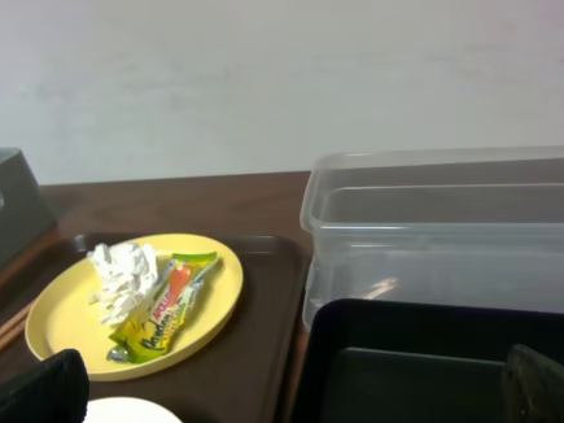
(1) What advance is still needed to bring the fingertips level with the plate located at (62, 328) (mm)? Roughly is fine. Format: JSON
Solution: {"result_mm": 217}
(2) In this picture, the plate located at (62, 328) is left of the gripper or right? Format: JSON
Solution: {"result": "left"}
